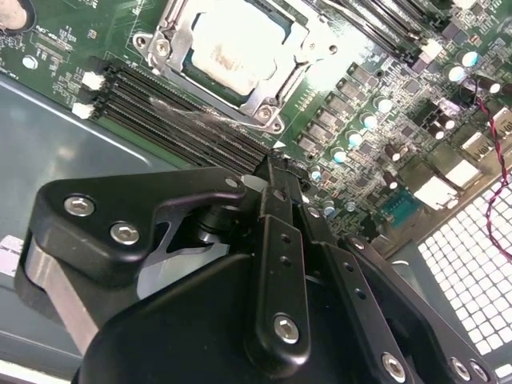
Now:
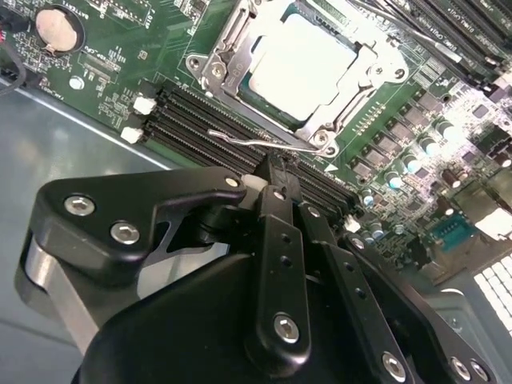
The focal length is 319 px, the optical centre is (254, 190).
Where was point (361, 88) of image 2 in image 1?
[298, 64]
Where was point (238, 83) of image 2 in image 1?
[182, 60]
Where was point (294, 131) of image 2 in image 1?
[238, 107]
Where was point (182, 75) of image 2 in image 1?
[131, 54]
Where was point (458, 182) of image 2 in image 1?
[398, 155]
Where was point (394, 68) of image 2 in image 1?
[327, 44]
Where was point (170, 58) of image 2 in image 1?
[117, 37]
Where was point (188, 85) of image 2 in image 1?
[137, 63]
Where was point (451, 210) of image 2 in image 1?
[395, 184]
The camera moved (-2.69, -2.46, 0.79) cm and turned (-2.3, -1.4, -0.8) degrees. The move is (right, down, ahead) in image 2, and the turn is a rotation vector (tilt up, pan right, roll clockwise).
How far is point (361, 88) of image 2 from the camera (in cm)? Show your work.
Same point in image 1: (298, 64)
Lens distortion: small
Without the rotation = (298, 64) rotated by (2.3, 1.4, 0.8) degrees = (309, 49)
Parallax in x = 309 − 361 = -52 px
Pixels from centre = 309 − 254 = 55 px
Depth = (focal length × move right − pixels from centre × move ahead) / parallax = (319 × (-2.69) − 55 × 0.79) / (-52) = (-858.11 − 43.45) / (-52) = -901.56 / (-52) = 17.3 cm
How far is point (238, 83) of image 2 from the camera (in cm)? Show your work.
Same point in image 1: (182, 60)
Lens distortion: small
Without the rotation = (182, 60) rotated by (2.3, 1.4, 0.8) degrees = (191, 45)
Parallax in x = 191 − 238 = -47 px
Pixels from centre = 191 − 254 = -63 px
Depth = (focal length × move right − pixels from centre × move ahead) / parallax = (319 × (-2.69) − (-63) × 0.79) / (-47) = (-858.11 − (-49.77)) / (-47) = -808.34 / (-47) = 17.2 cm
